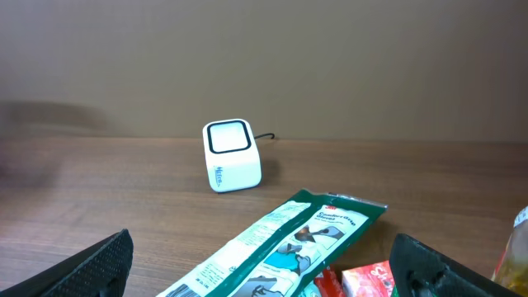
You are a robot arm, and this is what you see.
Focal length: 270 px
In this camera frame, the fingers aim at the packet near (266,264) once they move down.
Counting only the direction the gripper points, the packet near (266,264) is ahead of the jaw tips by 126 mm.
